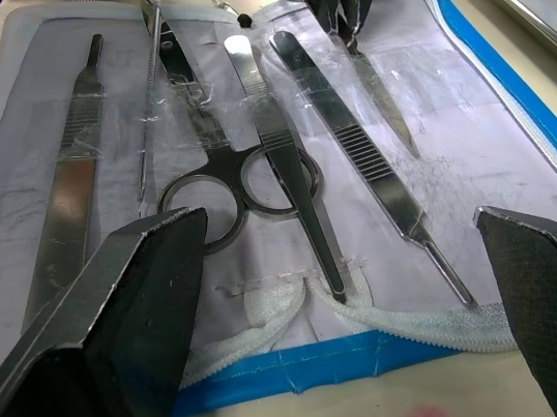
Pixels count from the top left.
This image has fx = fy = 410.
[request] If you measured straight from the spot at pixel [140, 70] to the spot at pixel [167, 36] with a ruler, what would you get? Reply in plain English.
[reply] The segment joining the spot at pixel [140, 70] and the spot at pixel [167, 36] has a length of 0.020m.
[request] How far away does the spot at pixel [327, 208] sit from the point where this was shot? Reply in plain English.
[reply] The range from the camera to the spot at pixel [327, 208] is 0.118m.
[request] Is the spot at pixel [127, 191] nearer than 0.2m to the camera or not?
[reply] Yep.
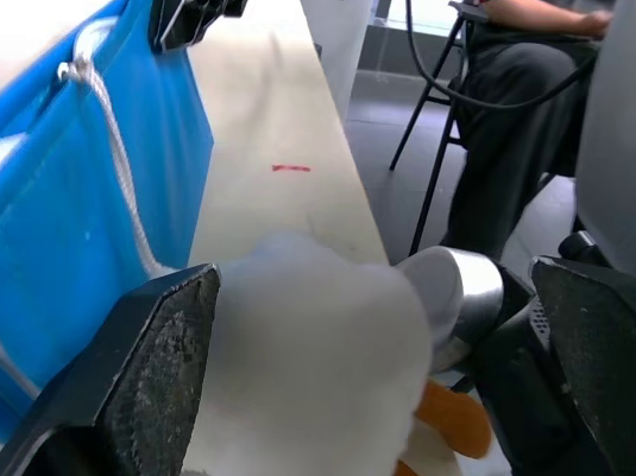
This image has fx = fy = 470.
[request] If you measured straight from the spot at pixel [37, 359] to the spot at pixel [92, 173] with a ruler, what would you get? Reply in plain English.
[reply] The segment joining the spot at pixel [37, 359] and the spot at pixel [92, 173] has a length of 0.038m.
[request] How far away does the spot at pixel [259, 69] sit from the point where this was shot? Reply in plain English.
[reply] The range from the camera to the spot at pixel [259, 69] is 0.337m.
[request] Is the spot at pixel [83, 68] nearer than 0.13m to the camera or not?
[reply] Yep.
